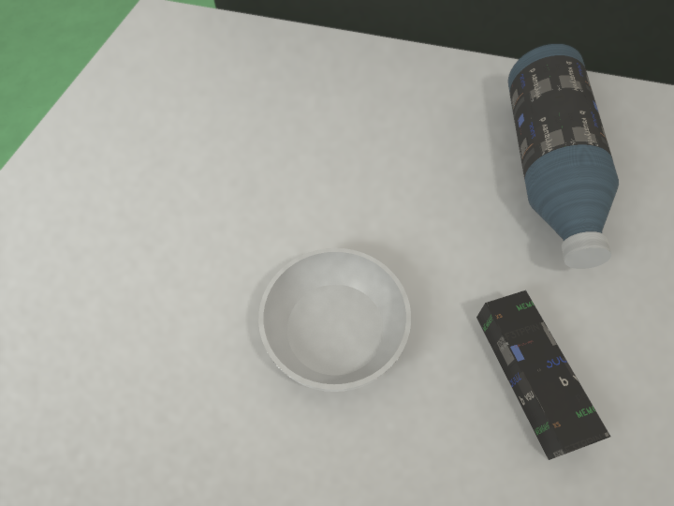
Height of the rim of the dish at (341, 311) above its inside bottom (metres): 0.026
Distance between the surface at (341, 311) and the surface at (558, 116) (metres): 0.225
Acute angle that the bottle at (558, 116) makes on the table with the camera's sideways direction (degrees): 86
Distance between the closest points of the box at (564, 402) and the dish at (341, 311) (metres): 0.052
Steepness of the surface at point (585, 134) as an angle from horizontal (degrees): 5
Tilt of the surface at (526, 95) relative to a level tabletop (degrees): 61
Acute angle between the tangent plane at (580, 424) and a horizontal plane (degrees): 0
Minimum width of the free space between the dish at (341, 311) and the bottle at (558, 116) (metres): 0.118
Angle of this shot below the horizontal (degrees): 59
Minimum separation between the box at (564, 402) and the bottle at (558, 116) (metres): 0.039
